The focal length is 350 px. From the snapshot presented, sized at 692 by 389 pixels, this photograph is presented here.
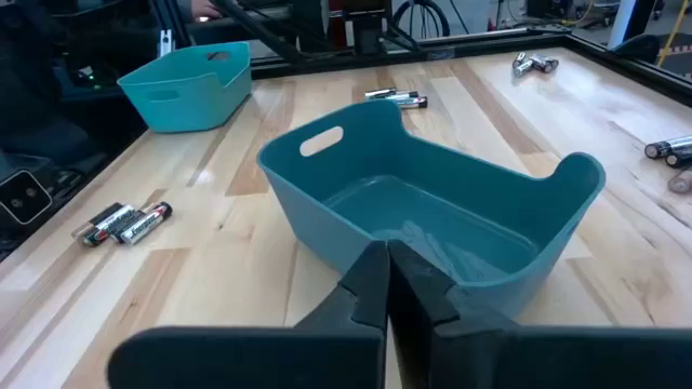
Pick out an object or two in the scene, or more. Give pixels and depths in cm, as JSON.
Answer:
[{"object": "tabletop", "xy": [519, 120], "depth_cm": 43.1}, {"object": "teal tray", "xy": [433, 205], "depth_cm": 31.1}]

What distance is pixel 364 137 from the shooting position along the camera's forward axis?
1.081ft

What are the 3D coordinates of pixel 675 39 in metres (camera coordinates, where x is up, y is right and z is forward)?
(1.298, 2.671, 2.864)

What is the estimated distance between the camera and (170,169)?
0.429m

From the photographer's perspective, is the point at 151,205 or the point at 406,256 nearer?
the point at 406,256

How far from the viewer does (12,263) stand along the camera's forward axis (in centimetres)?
31.3

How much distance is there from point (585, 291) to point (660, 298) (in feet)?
0.134

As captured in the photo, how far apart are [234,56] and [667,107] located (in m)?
0.637

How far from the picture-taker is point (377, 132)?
1.079 ft

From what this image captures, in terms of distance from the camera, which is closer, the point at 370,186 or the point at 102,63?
the point at 370,186

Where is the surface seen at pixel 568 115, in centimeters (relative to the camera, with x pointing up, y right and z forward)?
(10.1, 26.9, 42.9)

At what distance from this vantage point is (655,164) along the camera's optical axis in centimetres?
32.8

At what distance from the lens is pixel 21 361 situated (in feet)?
0.752

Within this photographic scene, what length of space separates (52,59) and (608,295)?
939 millimetres

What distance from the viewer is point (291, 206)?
0.244m

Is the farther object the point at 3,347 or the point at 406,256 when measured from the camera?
the point at 3,347

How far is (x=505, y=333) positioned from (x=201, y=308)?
0.251m

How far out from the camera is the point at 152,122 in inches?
19.88
